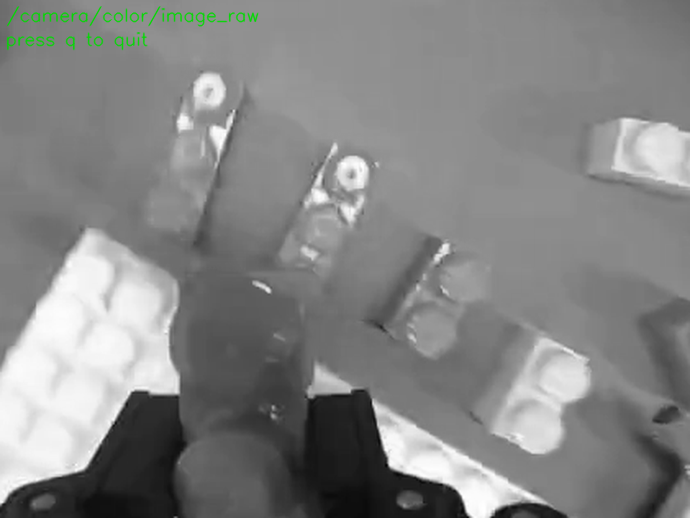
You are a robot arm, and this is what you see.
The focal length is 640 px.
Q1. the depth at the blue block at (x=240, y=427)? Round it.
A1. 12cm

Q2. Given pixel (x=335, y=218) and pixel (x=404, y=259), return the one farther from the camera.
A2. pixel (x=404, y=259)

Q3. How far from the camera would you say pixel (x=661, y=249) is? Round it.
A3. 42cm

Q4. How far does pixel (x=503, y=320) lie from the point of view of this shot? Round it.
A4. 41cm

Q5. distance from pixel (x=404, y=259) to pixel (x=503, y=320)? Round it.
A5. 7cm

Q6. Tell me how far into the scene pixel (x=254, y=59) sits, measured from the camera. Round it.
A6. 38cm

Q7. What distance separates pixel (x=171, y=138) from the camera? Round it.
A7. 33cm

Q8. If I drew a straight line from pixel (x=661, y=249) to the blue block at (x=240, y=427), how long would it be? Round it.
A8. 37cm

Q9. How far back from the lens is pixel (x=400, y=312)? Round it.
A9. 36cm

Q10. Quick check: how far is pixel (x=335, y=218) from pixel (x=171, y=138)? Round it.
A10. 10cm

